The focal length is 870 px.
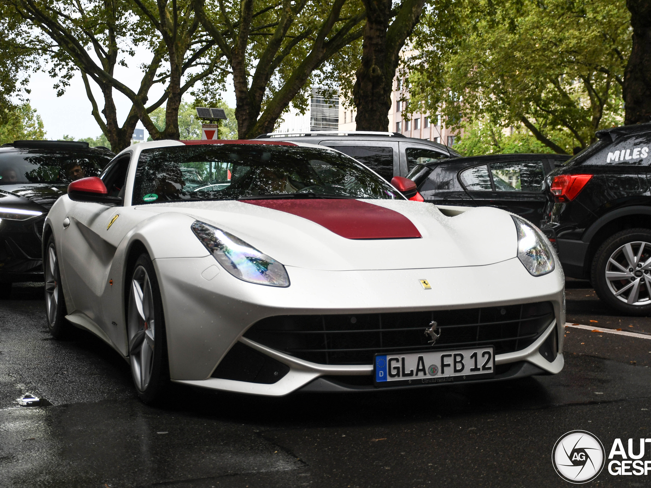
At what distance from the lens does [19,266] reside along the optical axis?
848cm

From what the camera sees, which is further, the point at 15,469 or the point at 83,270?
the point at 83,270

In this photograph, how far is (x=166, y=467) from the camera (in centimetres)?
322

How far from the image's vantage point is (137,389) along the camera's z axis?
4.25 metres

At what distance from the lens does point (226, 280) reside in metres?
3.68

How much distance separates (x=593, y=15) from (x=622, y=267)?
979 inches

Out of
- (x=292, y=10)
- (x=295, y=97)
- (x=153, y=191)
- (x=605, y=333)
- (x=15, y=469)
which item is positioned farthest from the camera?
(x=295, y=97)

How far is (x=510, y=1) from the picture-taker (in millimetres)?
25634

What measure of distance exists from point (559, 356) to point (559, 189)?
3806mm

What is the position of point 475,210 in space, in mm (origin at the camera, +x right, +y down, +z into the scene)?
(825, -183, 4811)

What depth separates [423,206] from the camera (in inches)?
193

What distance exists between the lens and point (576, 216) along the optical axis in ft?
24.9

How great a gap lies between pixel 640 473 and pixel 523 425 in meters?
0.68

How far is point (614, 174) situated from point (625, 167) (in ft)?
0.35

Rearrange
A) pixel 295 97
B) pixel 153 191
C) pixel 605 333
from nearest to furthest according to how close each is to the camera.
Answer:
pixel 153 191, pixel 605 333, pixel 295 97

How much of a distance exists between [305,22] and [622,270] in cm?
2196

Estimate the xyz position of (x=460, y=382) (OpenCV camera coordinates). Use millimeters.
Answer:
(584, 600, 3784)

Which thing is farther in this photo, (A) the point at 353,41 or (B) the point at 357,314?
(A) the point at 353,41

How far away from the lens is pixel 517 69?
32928 mm

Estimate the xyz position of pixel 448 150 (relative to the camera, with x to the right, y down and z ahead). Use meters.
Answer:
(1.71, -1.30, 12.15)

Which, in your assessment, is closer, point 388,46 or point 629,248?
point 629,248

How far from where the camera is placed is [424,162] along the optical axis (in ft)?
37.5

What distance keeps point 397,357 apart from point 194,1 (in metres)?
19.7
